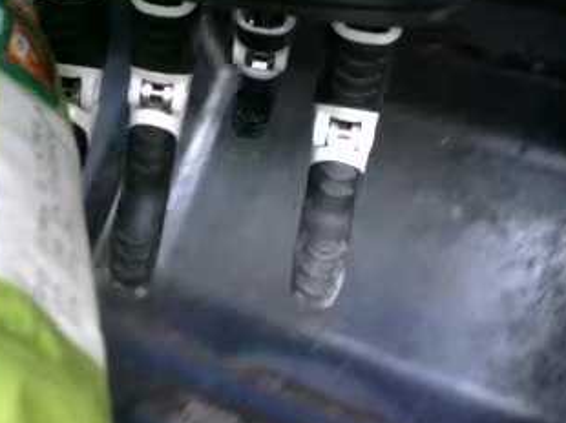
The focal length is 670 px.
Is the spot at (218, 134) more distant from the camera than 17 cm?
yes
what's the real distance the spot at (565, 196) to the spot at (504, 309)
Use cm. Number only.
5.9
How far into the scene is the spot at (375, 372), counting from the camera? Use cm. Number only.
30.7
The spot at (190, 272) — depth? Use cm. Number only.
35.0
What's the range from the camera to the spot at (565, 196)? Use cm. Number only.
29.7
